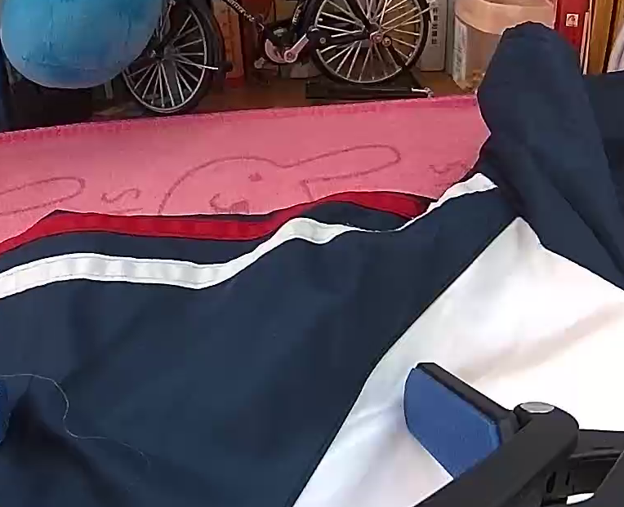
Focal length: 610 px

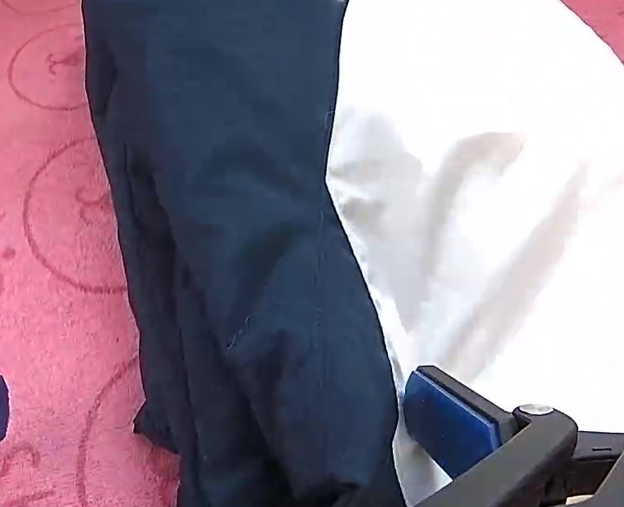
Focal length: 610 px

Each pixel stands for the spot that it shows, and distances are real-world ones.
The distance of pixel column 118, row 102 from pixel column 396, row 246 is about 9.4 cm.
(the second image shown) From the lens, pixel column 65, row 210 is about 20.1 cm away.
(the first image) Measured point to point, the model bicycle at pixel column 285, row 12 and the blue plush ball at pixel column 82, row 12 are 10.9 cm apart.
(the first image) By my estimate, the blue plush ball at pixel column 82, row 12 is 22.0 cm from the camera.
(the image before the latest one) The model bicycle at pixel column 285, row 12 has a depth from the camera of 29.0 cm.
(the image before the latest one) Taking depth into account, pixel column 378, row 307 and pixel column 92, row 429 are 8.1 cm apart.
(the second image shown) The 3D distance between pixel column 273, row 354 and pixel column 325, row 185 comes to 5.1 cm.
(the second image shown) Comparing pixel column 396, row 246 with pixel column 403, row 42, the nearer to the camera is pixel column 396, row 246.
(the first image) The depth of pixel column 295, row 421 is 14.1 cm.
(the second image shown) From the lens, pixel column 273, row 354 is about 11.7 cm away.
